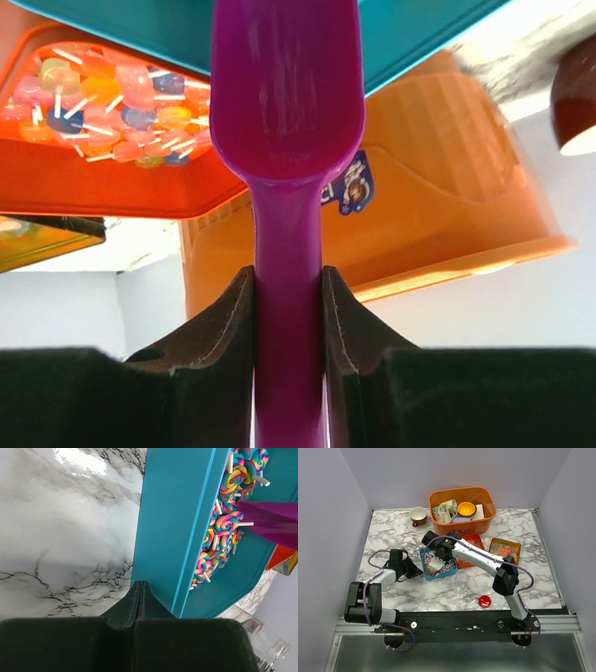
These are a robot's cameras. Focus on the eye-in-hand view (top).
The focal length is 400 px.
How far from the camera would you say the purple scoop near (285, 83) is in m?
0.126 m
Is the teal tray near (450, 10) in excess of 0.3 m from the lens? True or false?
false
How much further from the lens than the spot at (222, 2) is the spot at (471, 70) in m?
0.219 m
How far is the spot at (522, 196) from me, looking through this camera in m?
0.267 m
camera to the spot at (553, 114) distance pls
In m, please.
0.368 m
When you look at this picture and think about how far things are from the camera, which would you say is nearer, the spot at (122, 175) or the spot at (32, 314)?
the spot at (122, 175)
